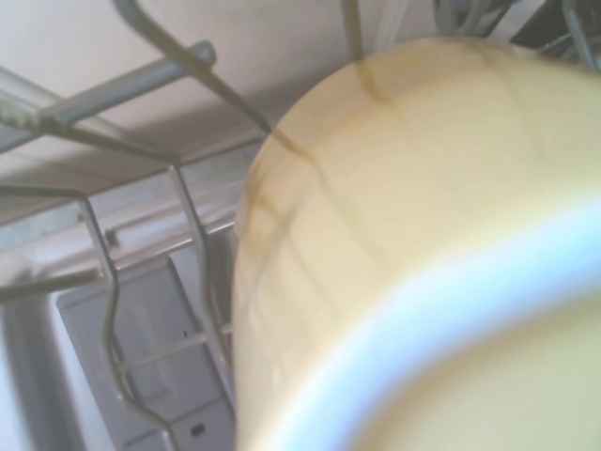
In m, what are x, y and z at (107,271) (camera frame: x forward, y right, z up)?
(0.377, -0.134, -0.028)

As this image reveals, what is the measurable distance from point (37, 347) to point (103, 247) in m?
0.075

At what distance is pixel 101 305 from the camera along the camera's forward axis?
373 mm

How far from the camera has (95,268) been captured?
0.377 meters

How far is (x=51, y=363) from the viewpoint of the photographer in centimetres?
36.5

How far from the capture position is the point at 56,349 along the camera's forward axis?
0.367 meters

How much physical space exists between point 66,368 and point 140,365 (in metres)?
0.046

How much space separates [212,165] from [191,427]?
18.3cm

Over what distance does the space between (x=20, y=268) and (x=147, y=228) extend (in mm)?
83

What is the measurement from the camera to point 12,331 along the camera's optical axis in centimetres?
36.2

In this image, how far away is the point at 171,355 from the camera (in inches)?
14.87

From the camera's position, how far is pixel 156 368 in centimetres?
37.5

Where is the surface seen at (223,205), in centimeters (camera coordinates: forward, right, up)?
(40.5, -6.2, 1.7)

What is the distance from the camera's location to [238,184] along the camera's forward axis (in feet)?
1.360

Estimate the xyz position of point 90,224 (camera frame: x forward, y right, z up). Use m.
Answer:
(0.384, -0.148, 0.003)

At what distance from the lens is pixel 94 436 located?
365 mm

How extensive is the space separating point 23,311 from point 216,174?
0.156m

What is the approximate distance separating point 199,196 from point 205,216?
0.61 inches
